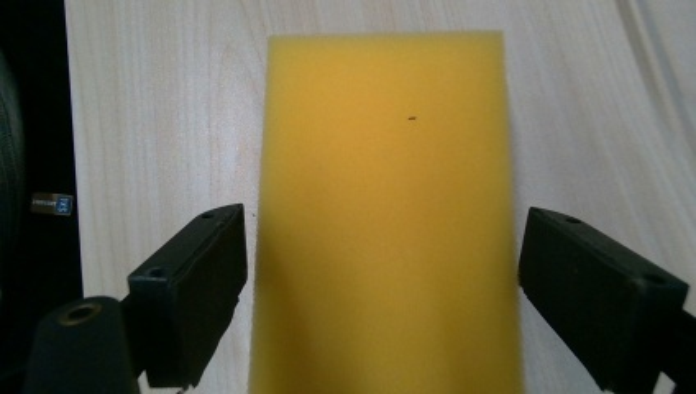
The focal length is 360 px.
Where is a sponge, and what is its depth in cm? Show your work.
Location: (386, 204)
Edge pixels: (260, 213), (511, 213)
Size in pixels = 511 − 260 = 251 px
Physical size ≈ 6.8 cm
Depth = focal length × physical size / size in pixels = 360 × 6.8 / 251 = 9.8 cm
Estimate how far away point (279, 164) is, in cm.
10.0
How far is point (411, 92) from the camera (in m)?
0.100
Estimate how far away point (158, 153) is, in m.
0.140
